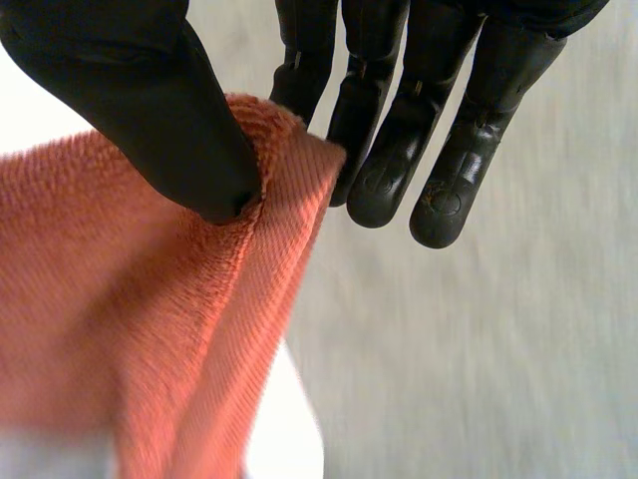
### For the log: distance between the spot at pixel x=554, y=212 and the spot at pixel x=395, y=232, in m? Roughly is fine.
0.20

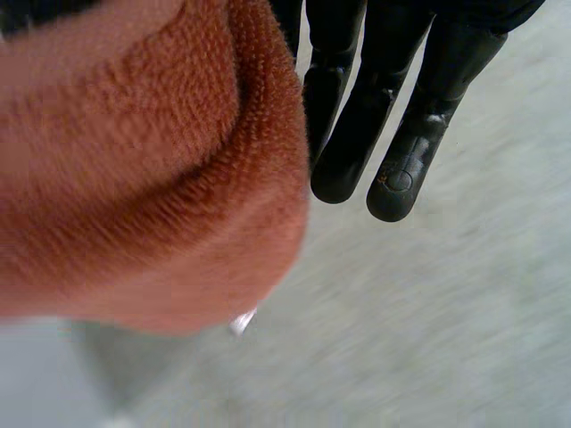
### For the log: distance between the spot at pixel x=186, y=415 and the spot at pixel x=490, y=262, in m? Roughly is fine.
0.51

